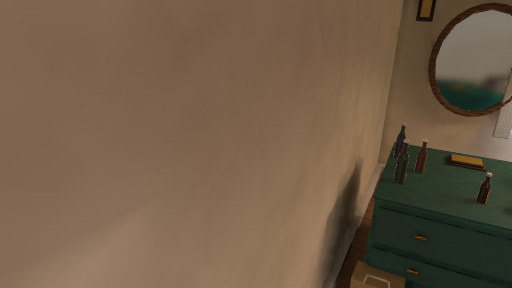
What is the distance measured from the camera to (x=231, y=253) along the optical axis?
44.84 inches

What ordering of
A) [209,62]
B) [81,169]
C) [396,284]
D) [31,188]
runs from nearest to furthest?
[31,188], [81,169], [209,62], [396,284]

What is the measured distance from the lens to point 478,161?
2.801 m

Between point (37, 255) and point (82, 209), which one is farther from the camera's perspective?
point (82, 209)

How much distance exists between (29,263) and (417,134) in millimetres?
4813

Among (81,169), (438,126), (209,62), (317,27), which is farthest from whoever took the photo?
(438,126)

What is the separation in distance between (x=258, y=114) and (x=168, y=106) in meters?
0.445

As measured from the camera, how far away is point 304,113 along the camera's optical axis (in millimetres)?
1558

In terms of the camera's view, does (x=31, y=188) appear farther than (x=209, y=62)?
No

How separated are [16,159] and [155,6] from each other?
13.98 inches

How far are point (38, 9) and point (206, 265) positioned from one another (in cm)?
77.1

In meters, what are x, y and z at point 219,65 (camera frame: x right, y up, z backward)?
(-0.092, 0.197, -0.873)

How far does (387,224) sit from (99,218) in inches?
84.05

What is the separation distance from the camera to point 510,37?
146.55 inches

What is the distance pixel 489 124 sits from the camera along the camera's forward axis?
4.209m

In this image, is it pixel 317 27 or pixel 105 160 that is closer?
pixel 105 160

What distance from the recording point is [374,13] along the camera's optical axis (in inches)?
103.97

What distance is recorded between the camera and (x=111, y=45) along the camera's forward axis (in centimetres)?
57.5

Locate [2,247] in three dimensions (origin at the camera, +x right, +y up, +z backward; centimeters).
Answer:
(-34.8, -14.2, -47.6)

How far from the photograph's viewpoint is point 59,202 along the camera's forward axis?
542 mm

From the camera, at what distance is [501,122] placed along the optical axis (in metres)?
3.992

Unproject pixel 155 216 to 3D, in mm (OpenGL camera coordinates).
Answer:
(-219, -158, -757)

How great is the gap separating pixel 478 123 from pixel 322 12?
367.6 centimetres
